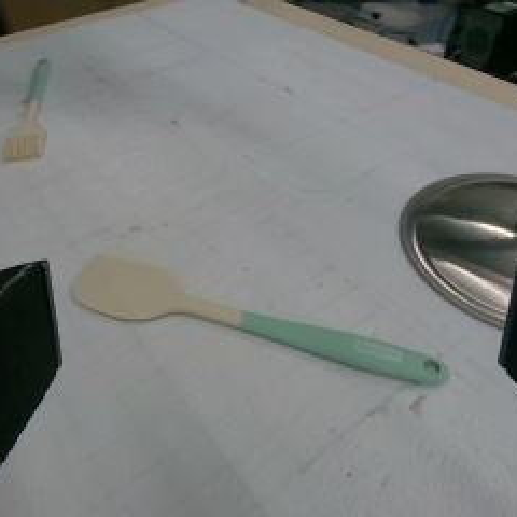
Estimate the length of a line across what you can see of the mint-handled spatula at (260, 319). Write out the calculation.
Real size ~ 20.2 cm
Edges: (78, 279), (434, 358)
Size in pixels = sqrt((434 - 78)**2 + (358 - 279)**2) = 365 px
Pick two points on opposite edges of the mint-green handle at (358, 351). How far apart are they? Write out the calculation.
Real size ~ 10.4 cm
Edges: (242, 320), (447, 376)
Size in pixels = sqrt((447 - 242)**2 + (376 - 320)**2) = 213 px
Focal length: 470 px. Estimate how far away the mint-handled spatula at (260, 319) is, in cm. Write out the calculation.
Depth = focal length * real size / size in pixels = 470 * 20.2 / 365 = 26.0 cm
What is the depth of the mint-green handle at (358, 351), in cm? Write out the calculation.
Depth = focal length * real size / size in pixels = 470 * 10.4 / 213 = 22.9 cm
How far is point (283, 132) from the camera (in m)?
0.398
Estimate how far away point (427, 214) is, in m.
0.309
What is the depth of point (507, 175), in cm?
33.3
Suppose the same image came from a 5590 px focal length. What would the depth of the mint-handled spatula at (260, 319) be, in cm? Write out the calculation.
Depth = focal length * real size / size in pixels = 5590 * 20.2 / 365 = 309.4 cm
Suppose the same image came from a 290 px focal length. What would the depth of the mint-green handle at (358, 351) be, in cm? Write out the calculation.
Depth = focal length * real size / size in pixels = 290 * 10.4 / 213 = 14.2 cm
